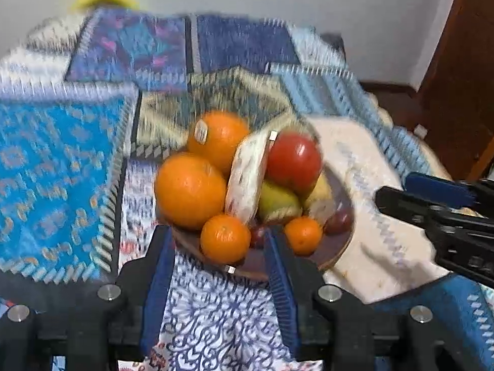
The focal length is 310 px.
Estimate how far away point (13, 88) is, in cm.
37.6
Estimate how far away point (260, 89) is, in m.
0.491
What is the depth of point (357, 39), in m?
1.622
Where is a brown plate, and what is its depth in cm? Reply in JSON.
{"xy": [252, 265], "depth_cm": 23.6}
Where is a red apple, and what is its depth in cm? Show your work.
Location: (295, 158)
Edge pixels: (269, 150), (320, 173)
Apparent size = √((320 - 269)² + (173 - 150)²) = 56 px
Actual size ≈ 4.9 cm
Distance from the camera = focal length × actual size / apparent size = 310 × 4.9 / 56 = 27.1 cm
